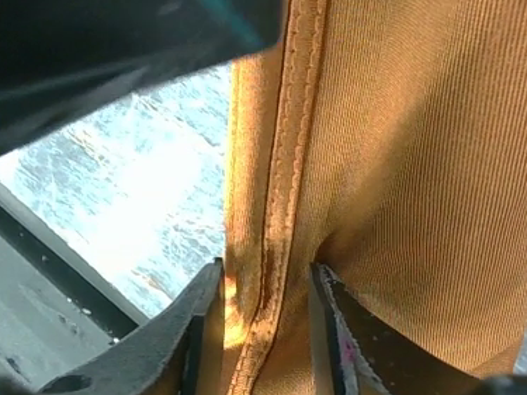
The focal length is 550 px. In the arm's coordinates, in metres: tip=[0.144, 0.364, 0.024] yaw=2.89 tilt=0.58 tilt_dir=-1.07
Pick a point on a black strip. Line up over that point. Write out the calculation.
Black strip: at (110, 318)
Going straight down, the gripper lands at: (267, 277)
Error right in the picture ~ -0.072 m
Error up in the picture ~ -0.048 m
Picture right, in the arm's axes = (cos(yaw), sin(yaw)) = (cos(2.89), sin(2.89)) = (-0.969, 0.249)
Picture up, in the arm's axes = (-sin(yaw), cos(yaw)) = (-0.249, -0.969)
Move = error right * picture right + error up * picture up = -0.072 * (-0.969, 0.249) + (-0.048) * (-0.249, -0.969) = (0.082, 0.029) m
New position = tip + move = (0.144, 0.364) + (0.082, 0.029) = (0.226, 0.393) m
Distance to move = sqrt(0.082**2 + 0.029**2) = 0.087 m
Lined up already (within 0.02 m)? 0.087 >= 0.02, so no
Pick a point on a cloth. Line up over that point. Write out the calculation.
Cloth: at (406, 128)
Going straight down, the gripper lands at: (267, 277)
Error right in the picture ~ 0.032 m
Error up in the picture ~ 0.044 m
Picture right, in the arm's axes = (cos(yaw), sin(yaw)) = (cos(2.89), sin(2.89)) = (-0.969, 0.249)
Picture up, in the arm's axes = (-sin(yaw), cos(yaw)) = (-0.249, -0.969)
Move = error right * picture right + error up * picture up = 0.032 * (-0.969, 0.249) + 0.044 * (-0.249, -0.969) = (-0.042, -0.035) m
New position = tip + move = (0.144, 0.364) + (-0.042, -0.035) = (0.102, 0.329) m
Distance to move = sqrt((-0.042)**2 + (-0.035)**2) = 0.055 m
Lined up already (within 0.02 m)? 0.055 >= 0.02, so no
